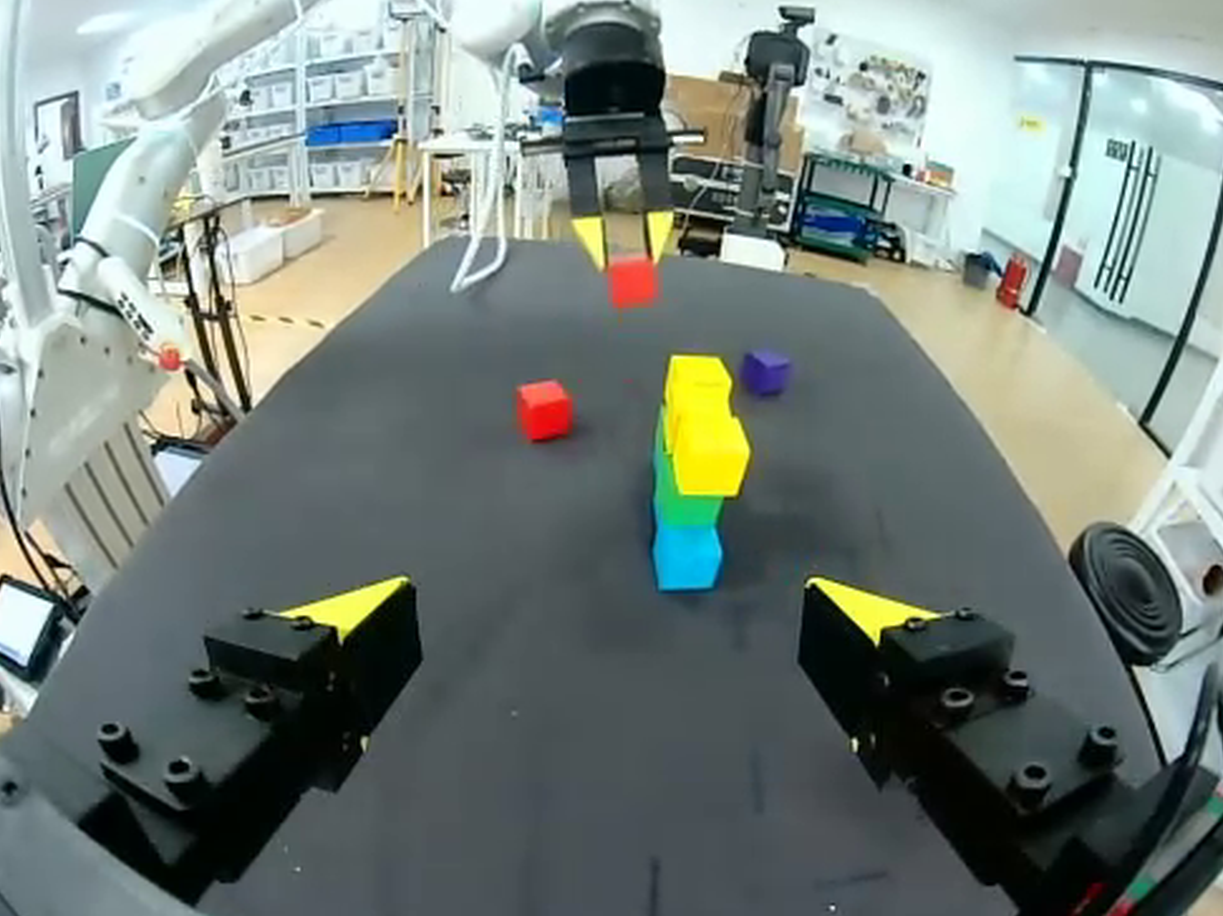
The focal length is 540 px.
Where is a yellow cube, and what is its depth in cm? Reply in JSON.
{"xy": [709, 455], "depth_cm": 25.3}
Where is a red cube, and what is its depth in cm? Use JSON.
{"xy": [543, 405], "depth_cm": 37.4}
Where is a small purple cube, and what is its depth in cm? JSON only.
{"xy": [767, 369], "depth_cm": 45.9}
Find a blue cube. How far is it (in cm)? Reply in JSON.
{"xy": [689, 556], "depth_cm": 27.3}
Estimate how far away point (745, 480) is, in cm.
37.0
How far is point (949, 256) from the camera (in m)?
4.146
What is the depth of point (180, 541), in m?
0.242
